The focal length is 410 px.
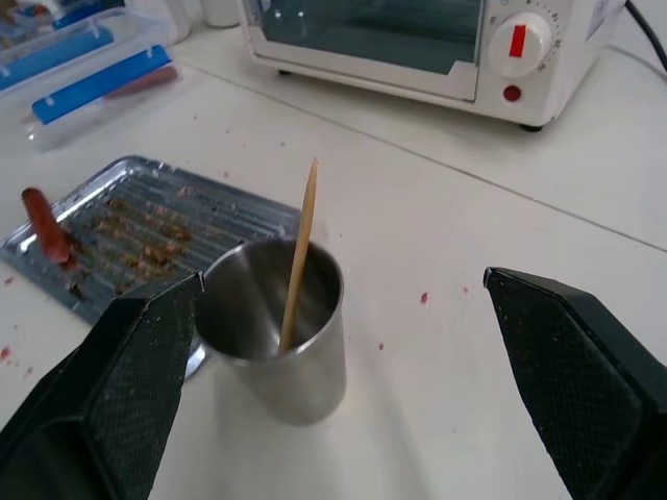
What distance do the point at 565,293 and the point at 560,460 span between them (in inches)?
1.19

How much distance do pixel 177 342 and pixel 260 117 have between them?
389 millimetres

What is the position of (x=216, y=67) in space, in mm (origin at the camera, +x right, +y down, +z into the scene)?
(-150, -243, 552)

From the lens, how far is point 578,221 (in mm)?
272

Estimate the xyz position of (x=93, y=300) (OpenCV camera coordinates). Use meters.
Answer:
(-0.159, 0.036, 0.279)

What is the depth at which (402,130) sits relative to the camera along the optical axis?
0.38 meters

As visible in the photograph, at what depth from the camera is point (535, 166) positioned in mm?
315

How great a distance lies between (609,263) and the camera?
246 mm

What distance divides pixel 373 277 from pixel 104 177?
27.1 centimetres

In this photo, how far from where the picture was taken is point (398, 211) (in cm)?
30.5

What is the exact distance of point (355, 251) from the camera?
284 millimetres

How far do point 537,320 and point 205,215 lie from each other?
285 millimetres

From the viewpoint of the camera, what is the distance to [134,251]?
1.017 ft

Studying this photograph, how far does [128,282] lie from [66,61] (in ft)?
1.27

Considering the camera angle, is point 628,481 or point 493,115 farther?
point 493,115

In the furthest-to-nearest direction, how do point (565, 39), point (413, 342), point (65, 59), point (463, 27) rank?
1. point (65, 59)
2. point (463, 27)
3. point (565, 39)
4. point (413, 342)

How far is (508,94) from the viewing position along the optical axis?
311 millimetres

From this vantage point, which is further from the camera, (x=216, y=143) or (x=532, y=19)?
(x=216, y=143)

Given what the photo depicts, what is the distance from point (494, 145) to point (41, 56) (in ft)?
1.74

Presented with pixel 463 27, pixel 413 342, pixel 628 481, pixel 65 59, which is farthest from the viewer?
pixel 65 59

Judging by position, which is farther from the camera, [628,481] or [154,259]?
[154,259]

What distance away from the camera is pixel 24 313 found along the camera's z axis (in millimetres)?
284

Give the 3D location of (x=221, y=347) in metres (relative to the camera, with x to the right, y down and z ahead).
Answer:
(-0.045, 0.043, 0.176)
